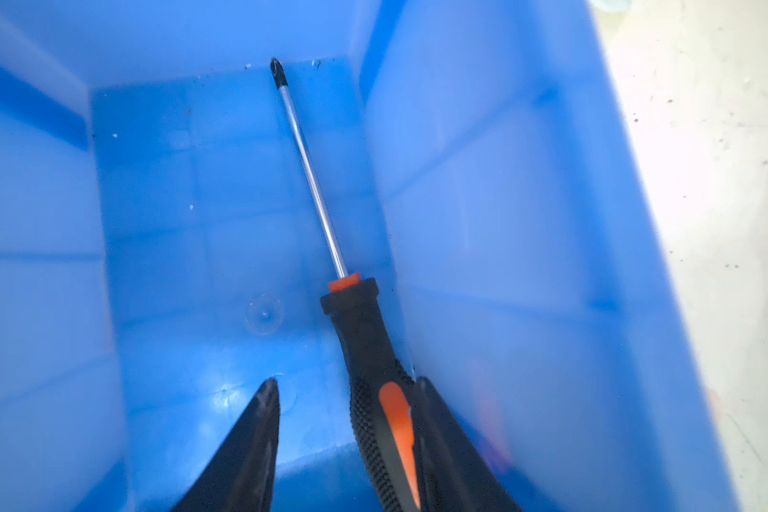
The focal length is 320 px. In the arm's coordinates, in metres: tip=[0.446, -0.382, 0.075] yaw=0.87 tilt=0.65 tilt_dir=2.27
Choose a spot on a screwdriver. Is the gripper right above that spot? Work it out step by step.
Screwdriver: pixel (379, 378)
Spot straight below the gripper: (330, 359)
Offset right in the picture ≈ 0.016 m
Offset up in the picture ≈ -0.001 m
Picture right, in the arm's axes = (cos(yaw), sin(yaw)) = (cos(0.87), sin(0.87)) = (0.645, 0.764)
Picture up, in the arm's axes = (-sin(yaw), cos(yaw)) = (-0.764, 0.645)
Move = offset right × picture right + offset up × picture up = 0.016 × (0.645, 0.764) + (-0.001) × (-0.764, 0.645) = (0.011, 0.012) m
Target = tip + move = (0.446, -0.382) + (0.011, 0.012) = (0.457, -0.370) m
Length of the move = √(0.011² + 0.012²) = 0.016 m
Lined up (within 0.02 m)? 0.016 < 0.02, so yes
